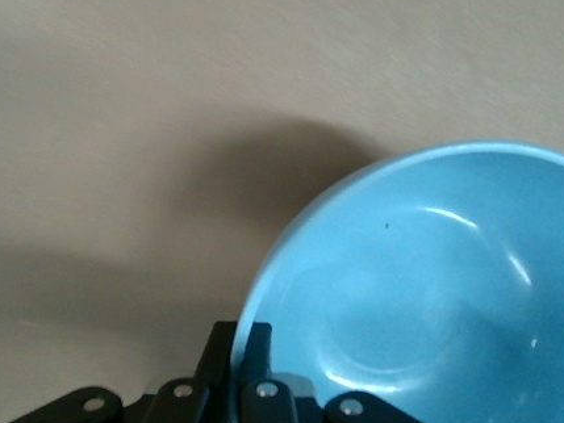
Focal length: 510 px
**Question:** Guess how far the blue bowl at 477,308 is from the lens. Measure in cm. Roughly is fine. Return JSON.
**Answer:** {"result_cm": 19}

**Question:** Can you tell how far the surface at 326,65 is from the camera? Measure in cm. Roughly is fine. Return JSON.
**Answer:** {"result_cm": 19}

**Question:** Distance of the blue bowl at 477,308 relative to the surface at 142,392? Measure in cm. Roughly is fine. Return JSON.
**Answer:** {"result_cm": 13}

